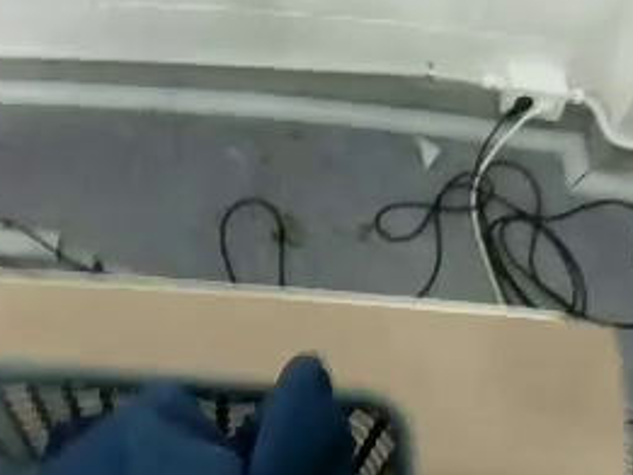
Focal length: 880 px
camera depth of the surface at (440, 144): 1744mm
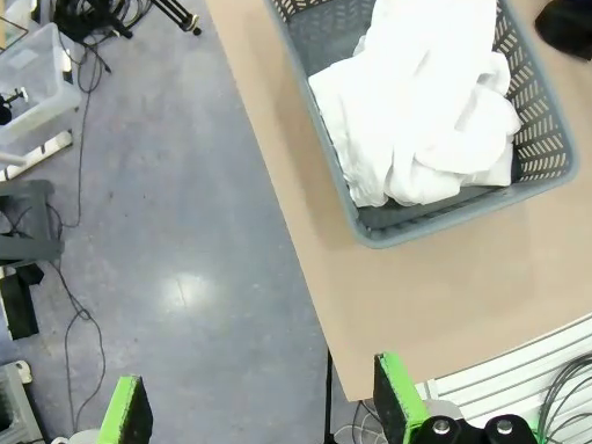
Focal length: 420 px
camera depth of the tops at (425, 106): 341mm
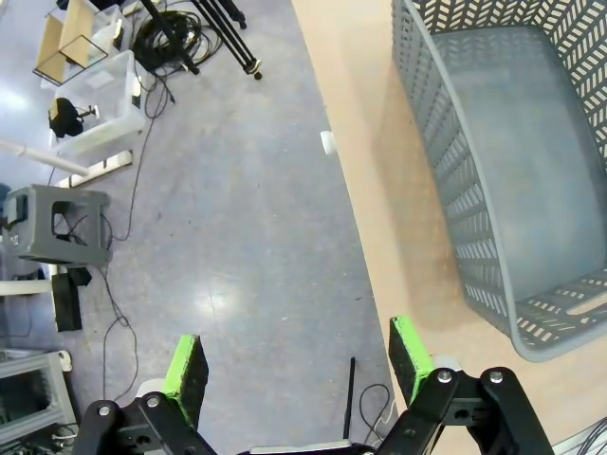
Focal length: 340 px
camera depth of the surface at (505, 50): 288mm
